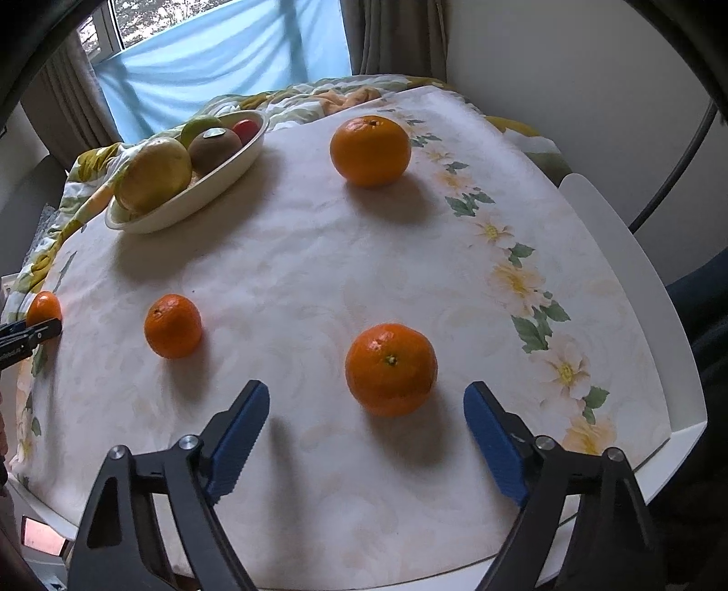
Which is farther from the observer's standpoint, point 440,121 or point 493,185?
point 440,121

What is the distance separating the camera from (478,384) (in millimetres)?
102

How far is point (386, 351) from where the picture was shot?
10.1 centimetres

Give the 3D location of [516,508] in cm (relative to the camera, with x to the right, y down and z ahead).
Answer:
(6.6, 8.7, 8.6)

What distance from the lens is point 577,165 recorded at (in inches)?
19.90

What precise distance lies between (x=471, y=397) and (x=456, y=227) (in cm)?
10.9

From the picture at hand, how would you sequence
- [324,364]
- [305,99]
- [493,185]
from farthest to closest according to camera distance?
1. [305,99]
2. [493,185]
3. [324,364]

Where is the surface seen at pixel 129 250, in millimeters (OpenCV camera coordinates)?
(-226, -58, 193)

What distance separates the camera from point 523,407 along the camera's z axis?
11.0 cm

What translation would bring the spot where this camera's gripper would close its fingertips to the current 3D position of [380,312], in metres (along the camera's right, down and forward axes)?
(0.007, -0.036, 0.012)

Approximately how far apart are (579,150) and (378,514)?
2.736 feet

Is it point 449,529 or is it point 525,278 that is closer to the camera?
point 449,529

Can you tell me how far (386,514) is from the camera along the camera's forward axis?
9.3 centimetres

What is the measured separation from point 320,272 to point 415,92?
0.32 meters

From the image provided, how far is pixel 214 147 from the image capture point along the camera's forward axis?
0.19 metres

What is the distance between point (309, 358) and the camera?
13.2 cm

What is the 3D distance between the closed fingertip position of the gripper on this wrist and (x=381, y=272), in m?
0.06

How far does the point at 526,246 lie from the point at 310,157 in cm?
19.4

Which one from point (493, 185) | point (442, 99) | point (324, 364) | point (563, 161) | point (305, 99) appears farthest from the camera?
point (305, 99)

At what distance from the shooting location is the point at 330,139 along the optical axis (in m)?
0.24

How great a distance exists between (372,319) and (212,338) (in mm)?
91

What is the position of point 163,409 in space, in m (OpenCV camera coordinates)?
(-0.115, 0.056, 0.121)

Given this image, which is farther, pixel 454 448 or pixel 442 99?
pixel 442 99

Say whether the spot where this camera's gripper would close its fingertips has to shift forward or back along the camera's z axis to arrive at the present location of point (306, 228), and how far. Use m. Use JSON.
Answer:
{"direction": "forward", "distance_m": 0.046}

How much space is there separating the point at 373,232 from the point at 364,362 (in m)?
0.10

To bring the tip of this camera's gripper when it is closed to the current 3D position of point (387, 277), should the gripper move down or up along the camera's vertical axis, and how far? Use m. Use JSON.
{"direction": "up", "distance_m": 0.054}

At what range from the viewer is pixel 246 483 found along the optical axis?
103 mm
